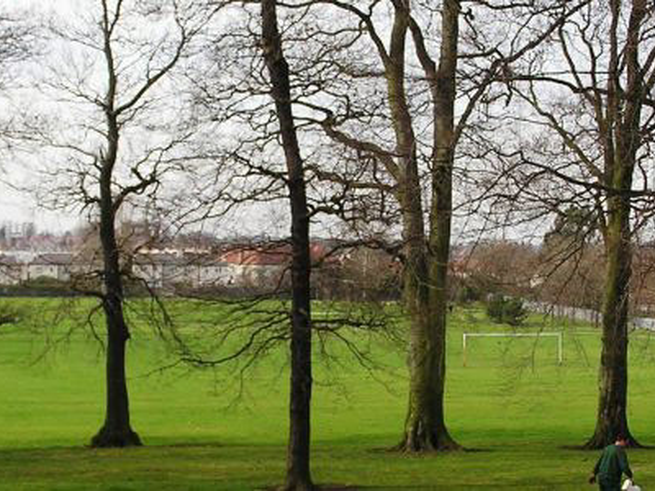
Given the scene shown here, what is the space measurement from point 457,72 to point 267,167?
5901 mm

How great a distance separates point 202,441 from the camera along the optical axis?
133 ft

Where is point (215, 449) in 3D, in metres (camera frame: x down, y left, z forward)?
(5.06, 2.79, 36.00)

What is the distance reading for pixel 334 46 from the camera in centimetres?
2662

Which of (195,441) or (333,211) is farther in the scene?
(195,441)

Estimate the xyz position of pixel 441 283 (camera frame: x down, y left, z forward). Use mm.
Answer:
(766, -2264, 28985)

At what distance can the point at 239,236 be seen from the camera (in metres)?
24.5

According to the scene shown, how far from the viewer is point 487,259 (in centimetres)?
2675

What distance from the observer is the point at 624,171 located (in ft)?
91.1

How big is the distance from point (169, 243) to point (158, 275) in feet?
28.1

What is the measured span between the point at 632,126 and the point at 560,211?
10.0 ft

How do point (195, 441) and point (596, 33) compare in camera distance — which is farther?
point (195, 441)

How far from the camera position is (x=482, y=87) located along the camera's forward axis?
15.7m

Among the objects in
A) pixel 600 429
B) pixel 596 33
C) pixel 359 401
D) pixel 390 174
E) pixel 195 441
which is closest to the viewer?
pixel 596 33

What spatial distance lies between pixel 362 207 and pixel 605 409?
385 inches

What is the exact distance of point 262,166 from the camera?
73.9 feet

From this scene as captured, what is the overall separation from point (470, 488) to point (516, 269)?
6450 millimetres

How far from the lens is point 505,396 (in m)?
59.9

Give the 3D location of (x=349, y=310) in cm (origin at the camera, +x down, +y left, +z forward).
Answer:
(120, -41, 2701)

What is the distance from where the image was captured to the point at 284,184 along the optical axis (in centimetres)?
2185

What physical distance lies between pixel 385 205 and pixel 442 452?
24.7 feet

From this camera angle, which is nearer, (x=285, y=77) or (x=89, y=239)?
(x=285, y=77)

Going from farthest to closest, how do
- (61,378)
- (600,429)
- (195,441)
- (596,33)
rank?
(61,378)
(195,441)
(600,429)
(596,33)
